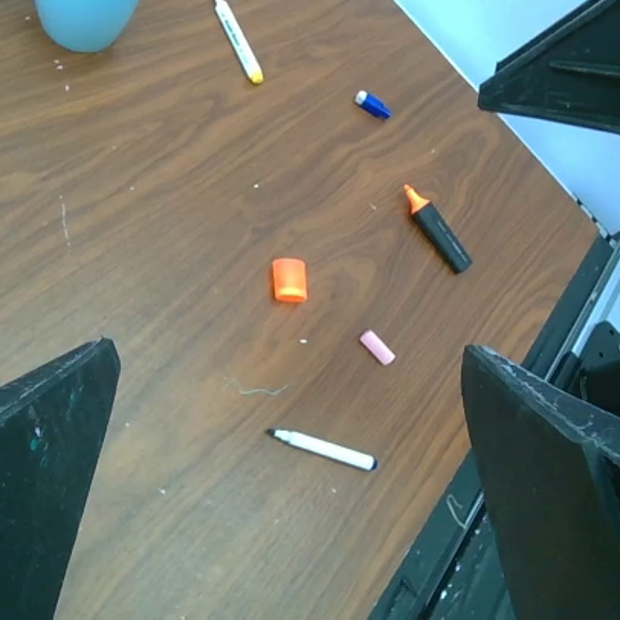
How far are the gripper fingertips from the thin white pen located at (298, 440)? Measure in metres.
0.288 m

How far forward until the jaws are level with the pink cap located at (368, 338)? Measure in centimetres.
19.3 cm

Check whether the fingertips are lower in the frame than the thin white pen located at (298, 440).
No

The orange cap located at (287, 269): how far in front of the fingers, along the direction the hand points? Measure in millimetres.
225 mm

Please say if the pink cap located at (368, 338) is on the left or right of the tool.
Right

